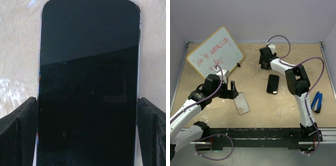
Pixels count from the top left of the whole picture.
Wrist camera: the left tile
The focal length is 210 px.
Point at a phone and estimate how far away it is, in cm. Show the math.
Position in the image: (88, 72)
Opposite edges: (38, 94), (136, 97)
Size in the image = √((136 - 38)² + (97 - 94)²) = 98 px
Real size ≈ 7.1 cm
Depth = focal length × real size / size in the image = 210 × 7.1 / 98 = 15.2 cm
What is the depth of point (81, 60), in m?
0.151
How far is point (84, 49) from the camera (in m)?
0.151
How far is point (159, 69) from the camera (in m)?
0.153
